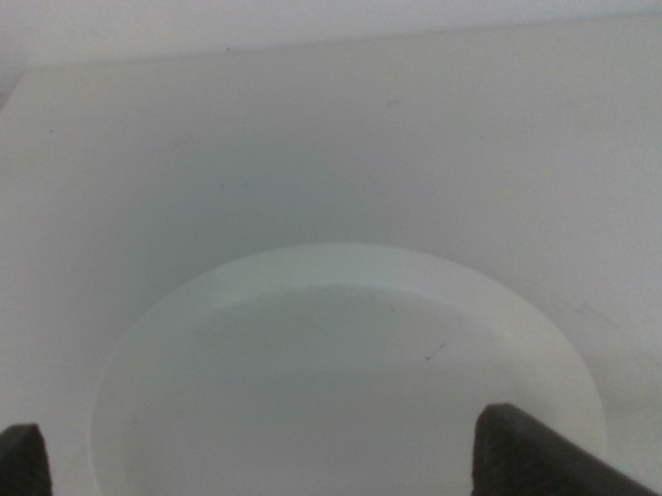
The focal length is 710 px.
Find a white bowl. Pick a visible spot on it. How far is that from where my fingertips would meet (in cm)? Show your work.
Where the fingertips would meet: pixel (266, 469), depth ~ 11.9 cm
White bowl: pixel (353, 394), depth ~ 28.5 cm
Forward = object depth - fingertip depth = 28.5 - 11.9 = 16.6 cm
Right of the fingertips ~ 4.1 cm
Down from the fingertips ~ 1.3 cm
Straight-line distance = sqrt(forward**2 + right**2 + down**2) = sqrt(16.6**2 + 4.1**2 + 1.3**2) = 17.1 cm
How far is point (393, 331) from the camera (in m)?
0.31
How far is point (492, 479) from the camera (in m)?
0.11
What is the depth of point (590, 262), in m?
0.34
